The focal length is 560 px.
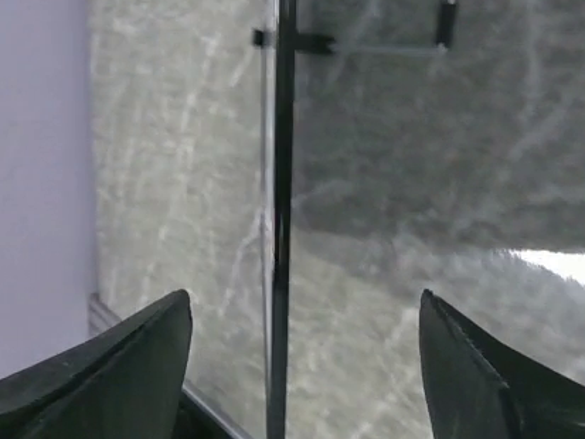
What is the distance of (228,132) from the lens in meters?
0.537

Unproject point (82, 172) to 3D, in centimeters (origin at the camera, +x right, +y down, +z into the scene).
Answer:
(-29.6, -6.7, 80.5)

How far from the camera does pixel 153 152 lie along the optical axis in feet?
2.134

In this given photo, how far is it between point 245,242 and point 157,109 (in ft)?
0.642

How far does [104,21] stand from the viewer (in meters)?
0.690

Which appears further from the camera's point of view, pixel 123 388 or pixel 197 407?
pixel 197 407

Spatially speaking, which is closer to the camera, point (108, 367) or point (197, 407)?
point (108, 367)

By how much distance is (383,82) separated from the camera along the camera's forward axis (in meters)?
0.392

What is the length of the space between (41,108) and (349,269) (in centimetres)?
51.1

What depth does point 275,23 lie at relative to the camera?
1.517 feet

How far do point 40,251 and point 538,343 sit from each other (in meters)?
0.693

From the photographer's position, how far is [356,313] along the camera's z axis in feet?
1.472

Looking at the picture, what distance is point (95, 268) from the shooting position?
861 mm

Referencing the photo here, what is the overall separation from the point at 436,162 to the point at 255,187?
199 millimetres

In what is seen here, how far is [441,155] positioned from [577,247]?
4.09 inches

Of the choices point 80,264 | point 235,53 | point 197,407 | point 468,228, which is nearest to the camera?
point 468,228

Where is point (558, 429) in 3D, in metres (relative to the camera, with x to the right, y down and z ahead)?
(0.030, 0.023, 0.060)

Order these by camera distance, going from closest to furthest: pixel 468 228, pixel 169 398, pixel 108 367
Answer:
pixel 108 367
pixel 169 398
pixel 468 228

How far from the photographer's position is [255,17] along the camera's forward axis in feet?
1.578

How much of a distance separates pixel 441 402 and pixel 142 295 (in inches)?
26.20

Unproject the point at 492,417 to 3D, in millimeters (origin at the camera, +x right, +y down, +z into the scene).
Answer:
(30, 29, 80)

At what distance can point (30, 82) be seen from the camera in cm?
72.6

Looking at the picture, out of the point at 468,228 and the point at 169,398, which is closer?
the point at 169,398
